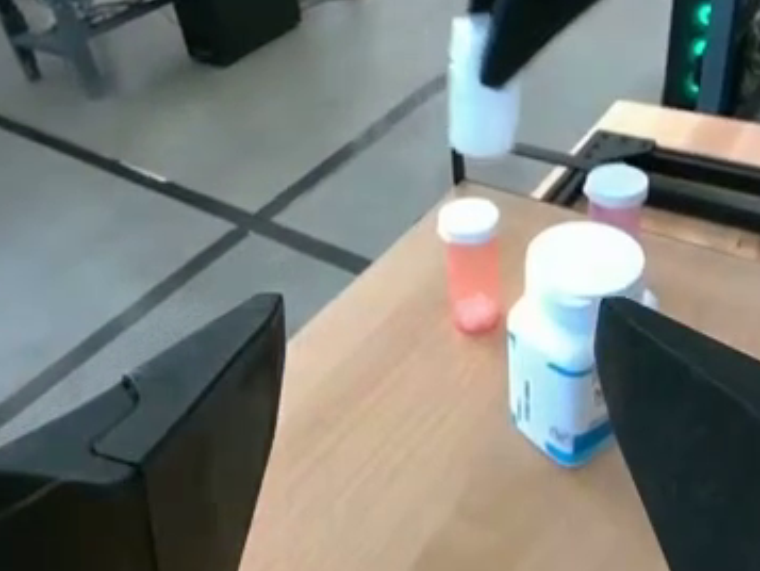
[request] What's the along-axis gap between the gripper tips and the white bottle @ (584, 258)? Use a full sentence.
[reply] For the fingertips to be even with the white bottle @ (584, 258), the arm must advance 119 millimetres.
[request] Quick one: lateral offset from the jaws to the white bottle @ (584, 258)? Use a full sentence.
[reply] Laterally, the white bottle @ (584, 258) lies away from the gripper tips by 55 millimetres right.
